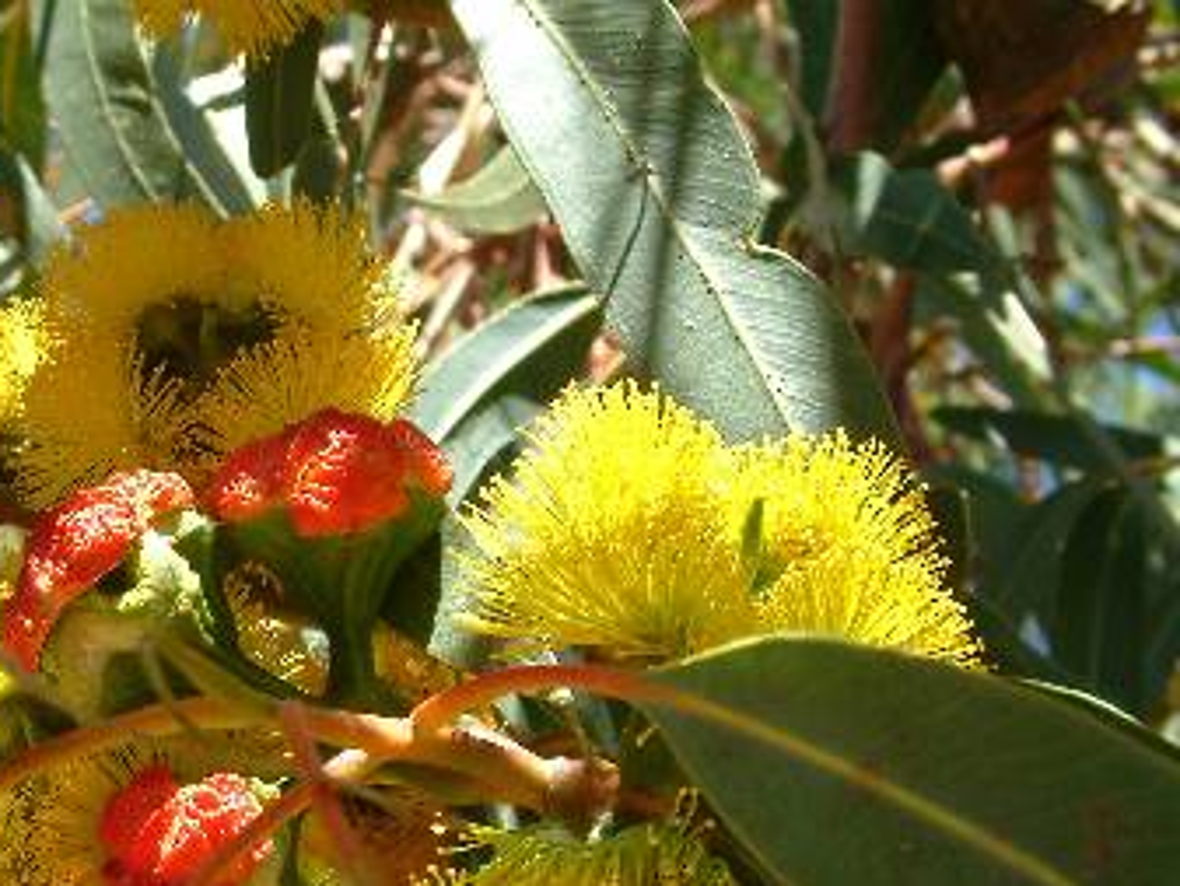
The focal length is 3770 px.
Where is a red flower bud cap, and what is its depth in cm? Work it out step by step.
Position in the image: (330, 474)
Opposite edges: (211, 488), (449, 464)
Span in the image = √((449 - 211)² + (488 - 464)²) = 239 px
Real span ≈ 2.8 cm
Distance = focal length · real span / span in the image = 3770 · 2.8 / 239 = 44.2 cm
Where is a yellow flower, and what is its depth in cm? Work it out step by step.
Position in the image: (702, 537)
Opposite edges: (467, 516), (943, 562)
Span in the image = √((943 - 467)² + (562 - 516)²) = 478 px
Real span ≈ 5.3 cm
Distance = focal length · real span / span in the image = 3770 · 5.3 / 478 = 41.8 cm
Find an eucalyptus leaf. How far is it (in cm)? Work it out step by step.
Position in the image: (281, 103)
Opposite edges: (260, 176), (302, 26)
Span in the image = √((302 - 260)² + (176 - 26)²) = 156 px
Real span ≈ 2.4 cm
Distance = focal length · real span / span in the image = 3770 · 2.4 / 156 = 58.0 cm
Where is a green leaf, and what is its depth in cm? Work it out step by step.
Position in the image: (484, 439)
Opposite edges: (411, 635), (551, 288)
Span in the image = √((551 - 411)² + (635 - 288)²) = 374 px
Real span ≈ 5.4 cm
Distance = focal length · real span / span in the image = 3770 · 5.4 / 374 = 54.4 cm
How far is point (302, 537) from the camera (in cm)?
43.5
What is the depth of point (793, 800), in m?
0.385
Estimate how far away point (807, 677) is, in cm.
38.4
